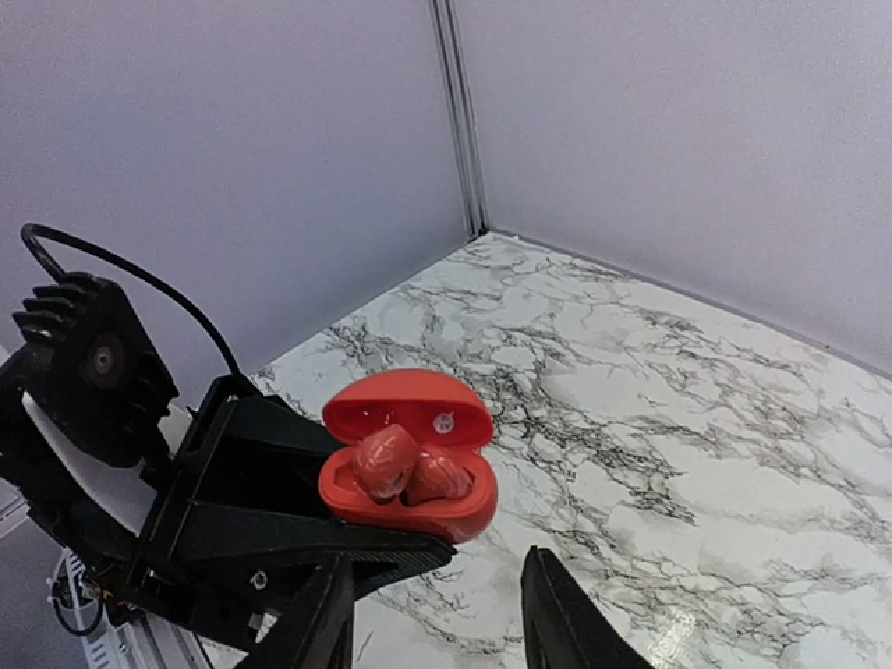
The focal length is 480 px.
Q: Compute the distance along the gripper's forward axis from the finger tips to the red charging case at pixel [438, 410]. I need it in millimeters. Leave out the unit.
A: 41
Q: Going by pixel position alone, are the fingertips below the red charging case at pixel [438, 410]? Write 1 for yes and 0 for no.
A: 1
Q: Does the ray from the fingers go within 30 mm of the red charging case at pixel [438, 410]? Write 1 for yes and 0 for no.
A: 1
